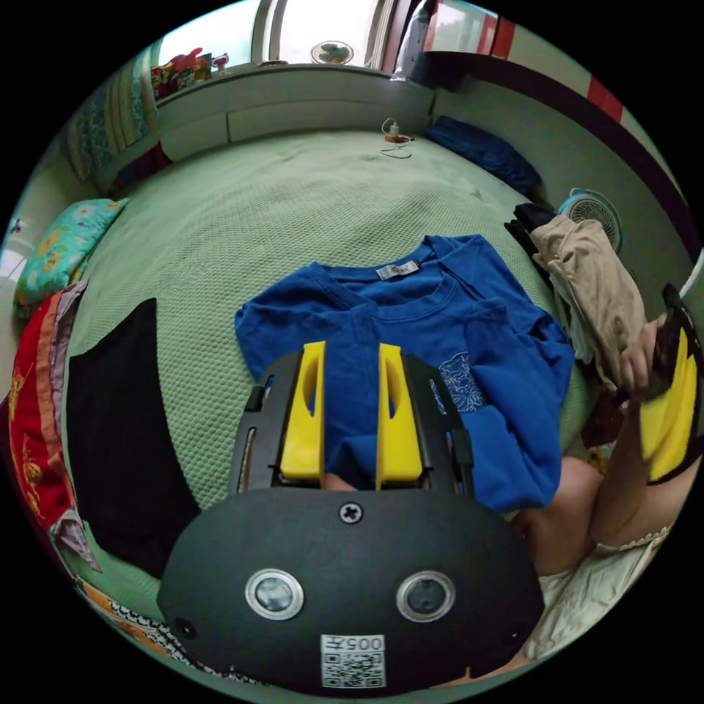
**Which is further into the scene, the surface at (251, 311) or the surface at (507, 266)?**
The surface at (507, 266) is further away.

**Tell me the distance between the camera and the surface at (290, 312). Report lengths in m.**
The depth is 0.233 meters.

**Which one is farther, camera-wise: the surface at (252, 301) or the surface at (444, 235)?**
The surface at (444, 235).

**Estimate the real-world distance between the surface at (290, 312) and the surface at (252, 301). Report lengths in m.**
Estimated: 0.056 meters.

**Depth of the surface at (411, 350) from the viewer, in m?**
Estimated at 0.251 meters.

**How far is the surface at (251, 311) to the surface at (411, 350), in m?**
Roughly 0.198 meters.

